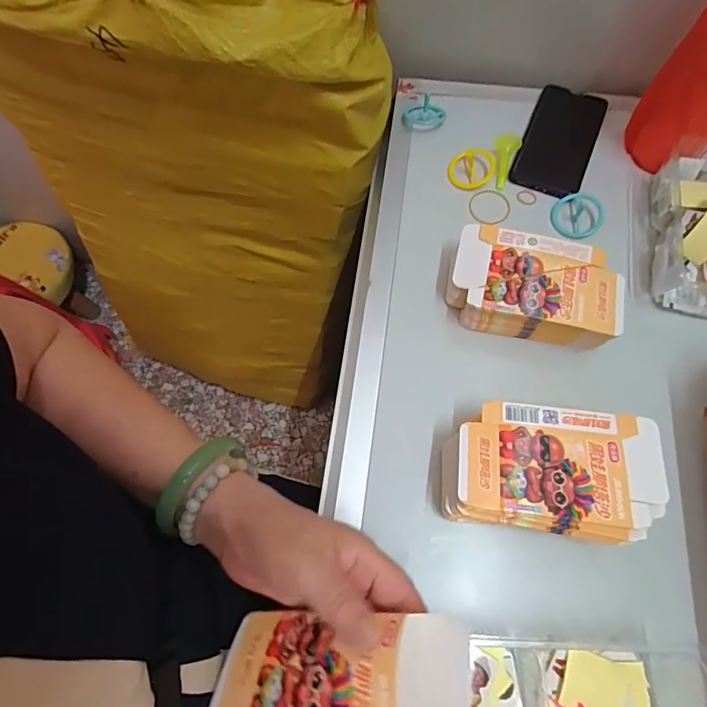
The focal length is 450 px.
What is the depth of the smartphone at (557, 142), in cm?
51.5
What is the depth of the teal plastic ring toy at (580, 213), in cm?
47.6
